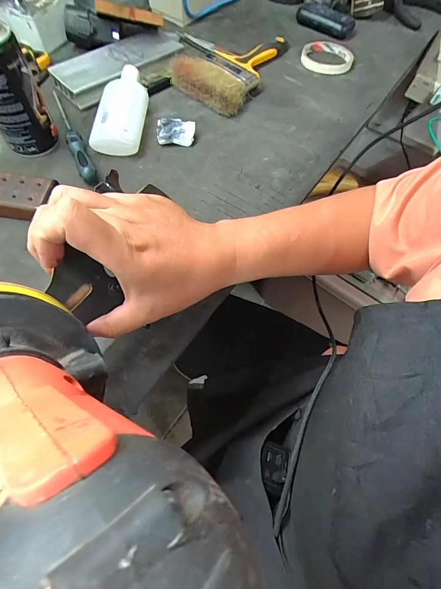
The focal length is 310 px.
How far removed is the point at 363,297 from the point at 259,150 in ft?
1.632

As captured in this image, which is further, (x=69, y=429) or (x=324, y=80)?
(x=324, y=80)

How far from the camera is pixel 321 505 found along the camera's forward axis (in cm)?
24.2

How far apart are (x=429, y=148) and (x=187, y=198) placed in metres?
0.765

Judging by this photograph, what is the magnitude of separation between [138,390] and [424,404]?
224 mm

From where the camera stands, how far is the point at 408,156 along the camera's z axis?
820 millimetres

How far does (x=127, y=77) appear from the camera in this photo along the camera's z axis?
0.433m

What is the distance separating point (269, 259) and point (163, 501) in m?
0.248

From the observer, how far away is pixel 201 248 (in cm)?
25.5

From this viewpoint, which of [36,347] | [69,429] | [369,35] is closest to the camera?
[69,429]

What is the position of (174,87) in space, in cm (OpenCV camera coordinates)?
(-7.1, -32.3, 47.9)

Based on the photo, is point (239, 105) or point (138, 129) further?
point (239, 105)

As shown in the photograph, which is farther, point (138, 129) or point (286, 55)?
point (286, 55)

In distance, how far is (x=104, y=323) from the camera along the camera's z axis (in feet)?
0.813

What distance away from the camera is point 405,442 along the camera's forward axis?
189mm

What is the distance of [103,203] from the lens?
232mm

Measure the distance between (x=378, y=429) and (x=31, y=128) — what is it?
47.5cm

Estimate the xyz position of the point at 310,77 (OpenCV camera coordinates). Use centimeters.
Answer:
(15.0, -36.2, 51.2)

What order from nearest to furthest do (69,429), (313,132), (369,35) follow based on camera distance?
(69,429), (313,132), (369,35)

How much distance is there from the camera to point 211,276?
0.263 metres

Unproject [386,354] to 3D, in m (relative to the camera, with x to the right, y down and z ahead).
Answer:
(0.116, 0.042, 0.213)

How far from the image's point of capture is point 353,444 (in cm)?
20.3

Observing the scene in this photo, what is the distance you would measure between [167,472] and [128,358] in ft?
0.771
